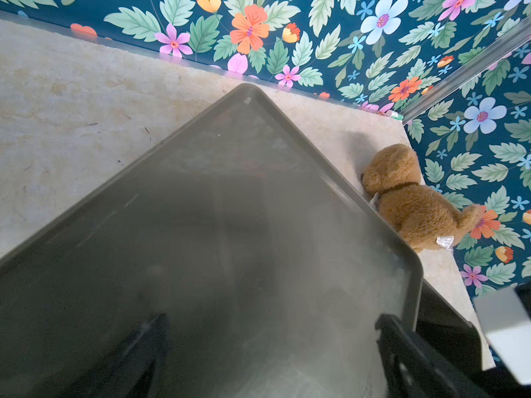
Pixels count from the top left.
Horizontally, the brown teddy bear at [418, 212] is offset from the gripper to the right.
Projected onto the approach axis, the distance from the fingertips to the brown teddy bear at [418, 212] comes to 30.8 centimeters.
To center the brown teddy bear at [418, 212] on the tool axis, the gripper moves 27.4 centimeters right and 12.3 centimeters down.
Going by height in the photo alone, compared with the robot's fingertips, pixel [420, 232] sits higher.
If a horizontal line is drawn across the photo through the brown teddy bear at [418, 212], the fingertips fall below it.
